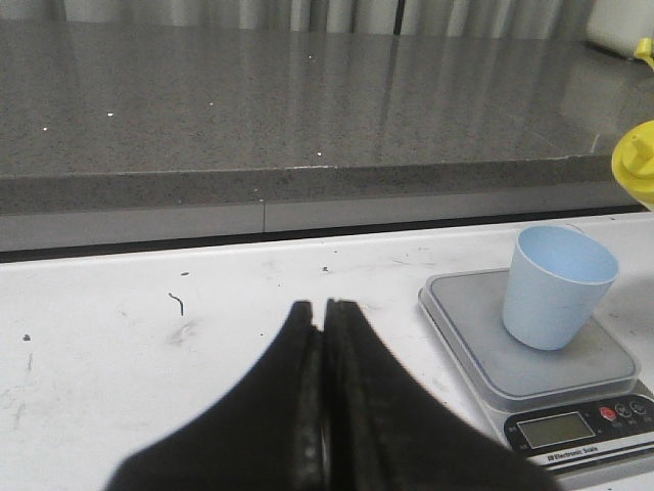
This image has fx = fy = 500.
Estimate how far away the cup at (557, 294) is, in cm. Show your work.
Physical size ~ 10.1 cm
Endpoints: (544, 349), (573, 230)
Size in the image = sqrt((573 - 544)**2 + (349 - 230)**2) = 122 px
Distance = focal length * physical size / size in the image = 500 * 10.1 / 122 = 41.4 cm
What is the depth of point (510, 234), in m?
0.64
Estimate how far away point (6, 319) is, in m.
0.45
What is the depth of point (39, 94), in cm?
64.3
